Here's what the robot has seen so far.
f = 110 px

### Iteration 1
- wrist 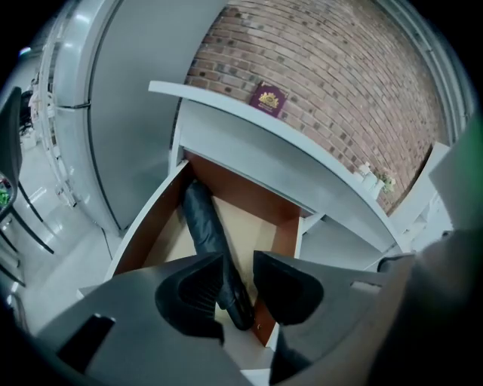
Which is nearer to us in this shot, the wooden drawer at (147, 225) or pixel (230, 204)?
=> The wooden drawer at (147, 225).
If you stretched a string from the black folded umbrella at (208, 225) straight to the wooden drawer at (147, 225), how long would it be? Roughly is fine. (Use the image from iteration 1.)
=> 12cm.

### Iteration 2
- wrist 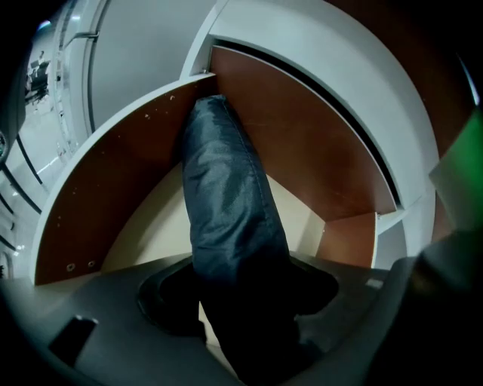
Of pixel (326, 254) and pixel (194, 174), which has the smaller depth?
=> Pixel (194, 174).

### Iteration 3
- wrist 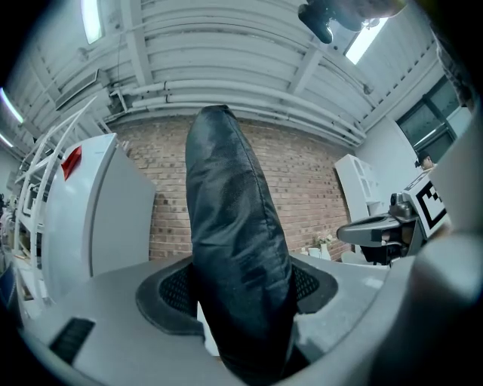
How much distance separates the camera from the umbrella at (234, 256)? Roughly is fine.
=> 7cm.
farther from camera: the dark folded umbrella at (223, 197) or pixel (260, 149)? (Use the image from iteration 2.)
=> Pixel (260, 149).
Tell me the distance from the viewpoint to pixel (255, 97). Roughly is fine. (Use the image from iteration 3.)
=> 115cm.
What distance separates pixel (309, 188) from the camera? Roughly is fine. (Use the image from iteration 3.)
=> 119cm.
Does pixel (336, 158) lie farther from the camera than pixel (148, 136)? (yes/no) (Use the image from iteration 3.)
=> Yes.
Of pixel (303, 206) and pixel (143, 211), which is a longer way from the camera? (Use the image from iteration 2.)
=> Pixel (303, 206).
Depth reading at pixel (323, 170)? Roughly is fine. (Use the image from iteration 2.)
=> 12cm.
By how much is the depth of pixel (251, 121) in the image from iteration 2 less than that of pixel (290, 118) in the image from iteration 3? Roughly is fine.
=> 123cm.
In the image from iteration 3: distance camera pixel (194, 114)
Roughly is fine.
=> 128cm.
